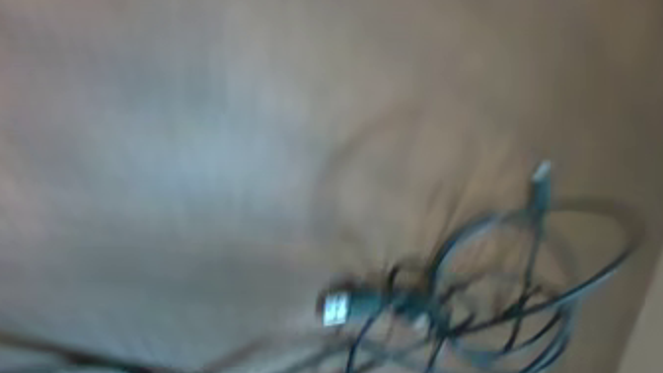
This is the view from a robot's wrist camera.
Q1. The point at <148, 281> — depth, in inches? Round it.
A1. 9in

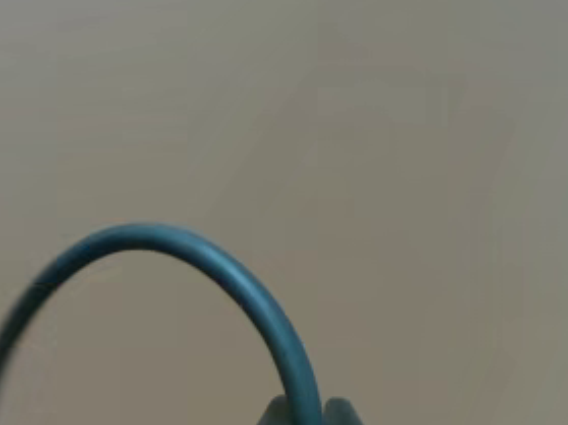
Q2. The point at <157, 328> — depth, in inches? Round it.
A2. 11in

